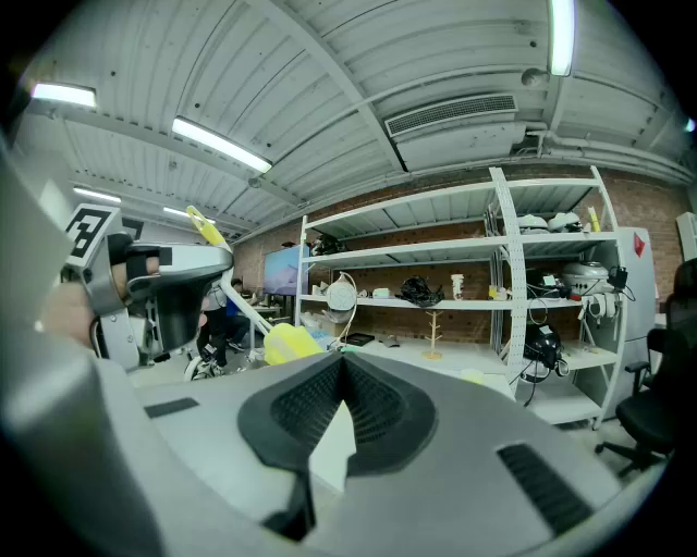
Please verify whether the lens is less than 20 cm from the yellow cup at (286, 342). yes
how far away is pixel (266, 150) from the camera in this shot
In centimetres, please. ~185.2 cm
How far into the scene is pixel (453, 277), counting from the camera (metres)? ~1.115 m
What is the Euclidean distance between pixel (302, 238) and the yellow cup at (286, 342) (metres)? ~1.967 m
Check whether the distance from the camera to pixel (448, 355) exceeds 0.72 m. yes
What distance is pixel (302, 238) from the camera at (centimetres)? ~198.8 cm
